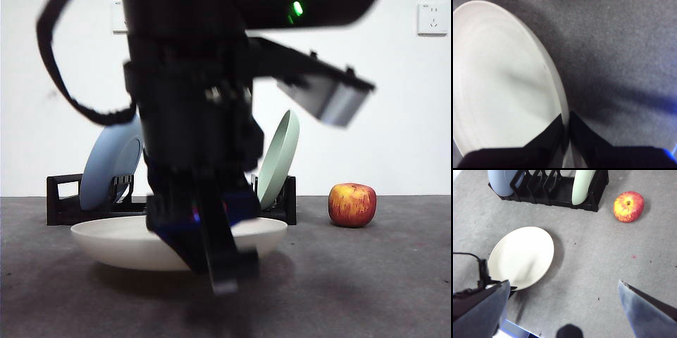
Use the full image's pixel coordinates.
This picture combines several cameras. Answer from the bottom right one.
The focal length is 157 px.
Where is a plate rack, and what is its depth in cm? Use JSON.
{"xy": [561, 196], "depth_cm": 52.7}
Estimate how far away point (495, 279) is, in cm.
45.3
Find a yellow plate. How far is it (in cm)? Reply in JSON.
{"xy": [521, 255], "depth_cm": 48.7}
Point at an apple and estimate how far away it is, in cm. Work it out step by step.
Pixel: (629, 207)
Endpoints: (628, 191), (628, 222)
Size in the image = 222 - 191 = 31 px
True size ≈ 7.4 cm
Depth = focal length × true size / size in the image = 157 × 7.4 / 31 = 37.5 cm
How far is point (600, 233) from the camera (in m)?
0.44
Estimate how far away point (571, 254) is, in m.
0.44
